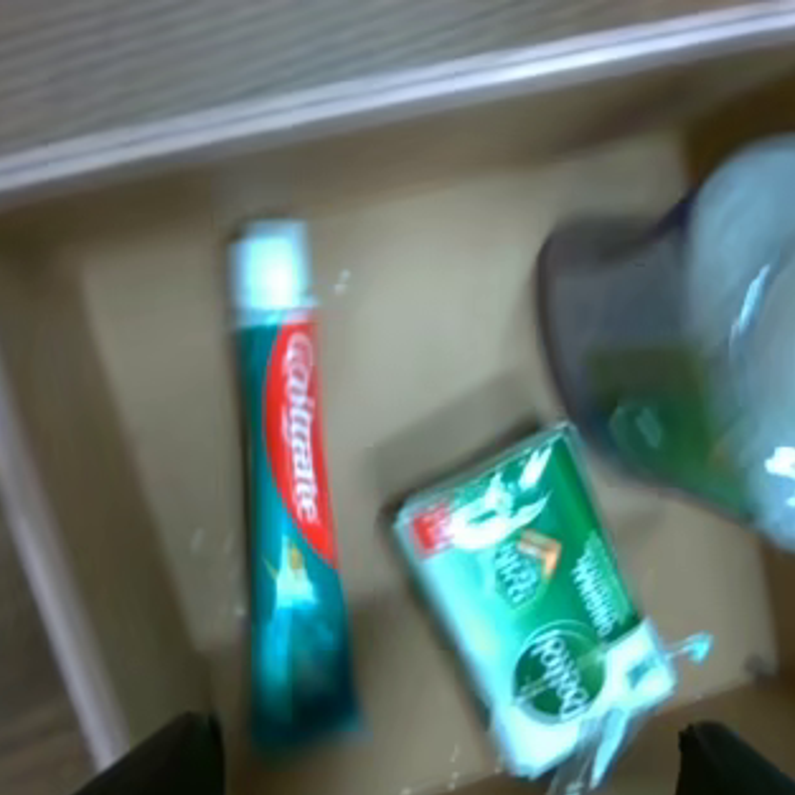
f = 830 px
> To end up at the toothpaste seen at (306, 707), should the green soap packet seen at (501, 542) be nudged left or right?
left
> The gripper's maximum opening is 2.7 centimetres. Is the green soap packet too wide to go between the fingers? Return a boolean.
true
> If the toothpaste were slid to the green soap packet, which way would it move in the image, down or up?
up
